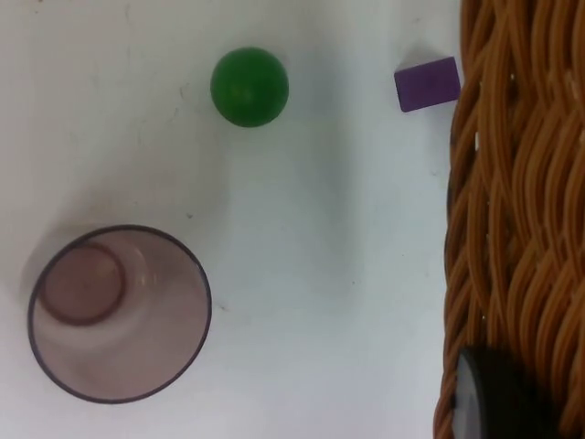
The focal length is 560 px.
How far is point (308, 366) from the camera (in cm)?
37.5
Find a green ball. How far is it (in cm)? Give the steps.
Position in the image: (249, 87)
Edge pixels: (249, 47), (249, 127)
Apparent size = 127 - 47 = 80 px
Physical size ≈ 4.4 cm
Distance = focal length * physical size / apparent size = 560 * 4.4 / 80 = 30.8 cm
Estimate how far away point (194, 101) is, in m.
0.332
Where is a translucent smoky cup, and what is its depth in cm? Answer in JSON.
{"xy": [120, 314], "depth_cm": 31.2}
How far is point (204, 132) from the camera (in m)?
0.336
